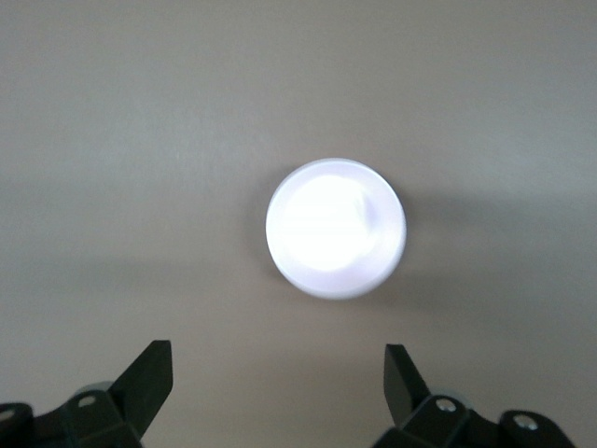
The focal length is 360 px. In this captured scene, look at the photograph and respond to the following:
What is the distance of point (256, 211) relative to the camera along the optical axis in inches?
14.03

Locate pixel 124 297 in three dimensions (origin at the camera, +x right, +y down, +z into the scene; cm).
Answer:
(-18.3, 7.1, 37.1)

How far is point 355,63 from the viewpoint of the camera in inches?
13.23

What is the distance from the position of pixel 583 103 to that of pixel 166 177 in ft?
1.31

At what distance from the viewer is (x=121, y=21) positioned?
33.8 centimetres

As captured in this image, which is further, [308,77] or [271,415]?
[271,415]

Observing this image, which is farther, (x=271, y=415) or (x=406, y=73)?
(x=271, y=415)

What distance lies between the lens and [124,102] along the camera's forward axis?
1.139 ft

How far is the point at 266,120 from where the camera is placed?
13.60 inches

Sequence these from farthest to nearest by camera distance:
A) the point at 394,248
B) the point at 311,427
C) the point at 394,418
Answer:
the point at 311,427 > the point at 394,248 > the point at 394,418

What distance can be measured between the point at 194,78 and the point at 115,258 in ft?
0.64

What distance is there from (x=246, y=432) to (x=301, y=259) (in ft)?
0.67

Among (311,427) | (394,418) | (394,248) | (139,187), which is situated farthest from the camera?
(311,427)

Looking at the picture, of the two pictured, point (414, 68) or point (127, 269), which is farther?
point (127, 269)

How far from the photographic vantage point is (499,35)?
32.9 centimetres

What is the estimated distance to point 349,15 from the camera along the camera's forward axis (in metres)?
0.33

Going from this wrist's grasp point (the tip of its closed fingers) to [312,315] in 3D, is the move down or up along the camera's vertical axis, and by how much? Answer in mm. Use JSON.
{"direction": "down", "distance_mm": 27}

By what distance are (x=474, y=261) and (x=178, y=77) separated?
1.106 ft

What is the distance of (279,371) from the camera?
1.230 feet

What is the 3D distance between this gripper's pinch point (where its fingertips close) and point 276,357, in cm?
22.1

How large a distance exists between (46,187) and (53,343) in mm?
165

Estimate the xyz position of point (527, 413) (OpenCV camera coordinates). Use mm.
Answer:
(62, 51, 98)

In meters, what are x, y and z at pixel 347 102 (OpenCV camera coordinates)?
(0.043, -0.119, 0.341)

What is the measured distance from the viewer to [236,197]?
0.35m

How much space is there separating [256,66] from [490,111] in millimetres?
223

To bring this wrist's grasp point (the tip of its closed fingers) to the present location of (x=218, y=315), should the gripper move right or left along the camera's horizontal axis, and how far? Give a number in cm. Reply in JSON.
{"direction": "left", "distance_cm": 7.4}

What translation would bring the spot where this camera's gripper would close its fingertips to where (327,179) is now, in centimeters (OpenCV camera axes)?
(3.5, -10.6, 16.7)
